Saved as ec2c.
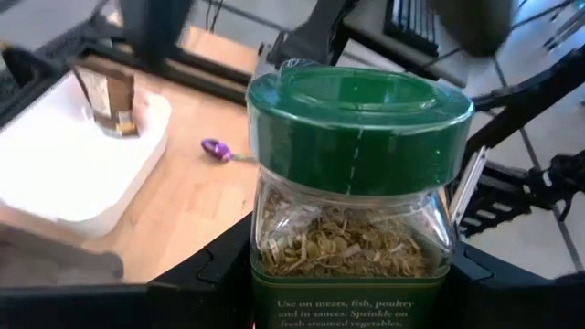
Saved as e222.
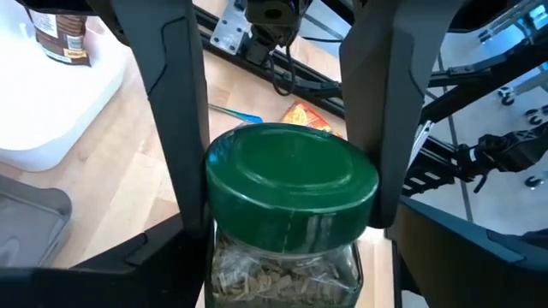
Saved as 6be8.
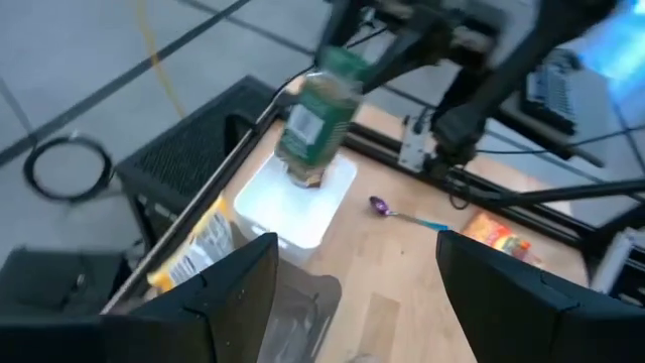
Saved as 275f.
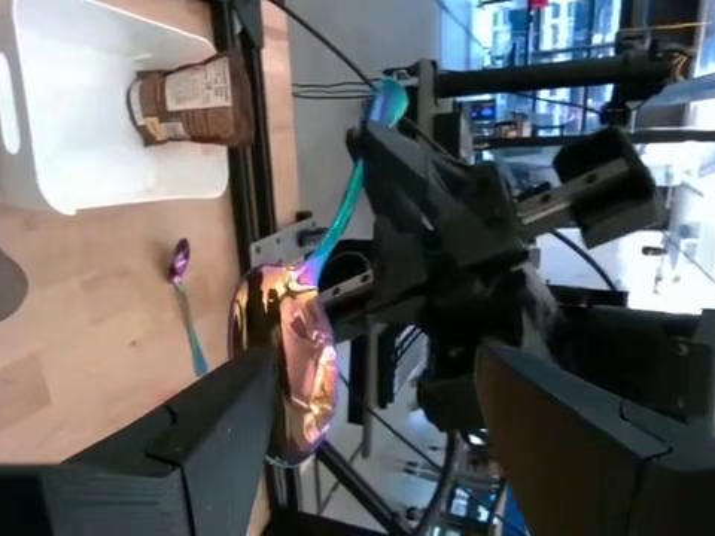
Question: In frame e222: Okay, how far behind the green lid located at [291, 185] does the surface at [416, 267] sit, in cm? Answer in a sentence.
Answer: From the camera, the surface at [416, 267] is more distant than the green lid located at [291, 185] by 2.8 centimetres.

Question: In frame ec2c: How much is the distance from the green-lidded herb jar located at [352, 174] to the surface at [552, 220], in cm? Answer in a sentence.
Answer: A straight line from the green-lidded herb jar located at [352, 174] to the surface at [552, 220] would be 273.2 centimetres long.

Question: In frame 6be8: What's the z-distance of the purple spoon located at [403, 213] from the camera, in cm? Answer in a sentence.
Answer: From where the picture was taken, the purple spoon located at [403, 213] is about 63.7 centimetres away.

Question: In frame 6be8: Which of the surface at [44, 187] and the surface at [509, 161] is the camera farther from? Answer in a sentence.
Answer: Seen from the camera, of the surface at [44, 187] and the surface at [509, 161] the further one is the surface at [44, 187].

